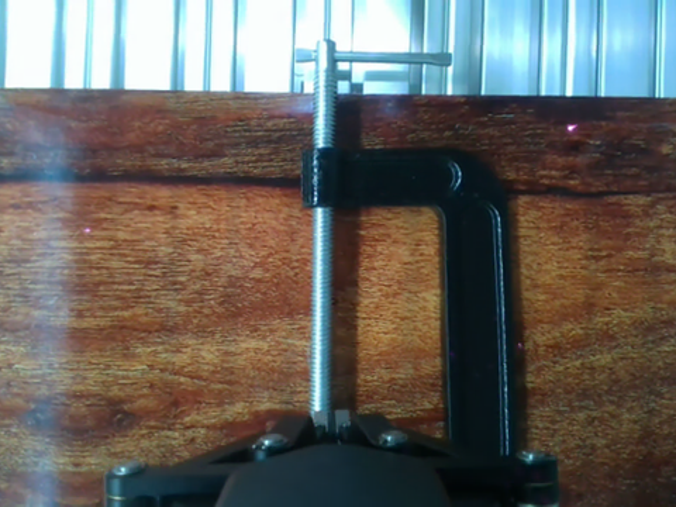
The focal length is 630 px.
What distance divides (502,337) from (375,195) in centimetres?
12.5

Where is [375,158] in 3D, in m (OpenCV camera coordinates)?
(0.024, -0.062, 0.415)

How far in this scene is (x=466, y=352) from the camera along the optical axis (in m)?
0.416

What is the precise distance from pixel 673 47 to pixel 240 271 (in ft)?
1.082

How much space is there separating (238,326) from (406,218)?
0.134 m

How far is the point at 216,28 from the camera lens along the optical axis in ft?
1.413

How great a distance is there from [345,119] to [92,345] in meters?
0.227

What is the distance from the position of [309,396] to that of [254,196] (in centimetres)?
13.9

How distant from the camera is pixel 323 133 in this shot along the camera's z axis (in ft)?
1.332

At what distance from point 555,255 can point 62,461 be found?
355 millimetres

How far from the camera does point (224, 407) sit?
427 millimetres

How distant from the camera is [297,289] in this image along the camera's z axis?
0.428 metres

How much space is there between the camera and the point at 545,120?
1.398 feet

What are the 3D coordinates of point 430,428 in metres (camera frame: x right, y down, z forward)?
(0.062, 0.117, 0.425)

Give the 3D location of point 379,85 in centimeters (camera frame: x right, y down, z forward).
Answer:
(2.8, -11.3, 42.8)

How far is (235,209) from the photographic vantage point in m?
0.427

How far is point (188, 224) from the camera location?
1.401 feet

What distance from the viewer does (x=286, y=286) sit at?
1.402ft
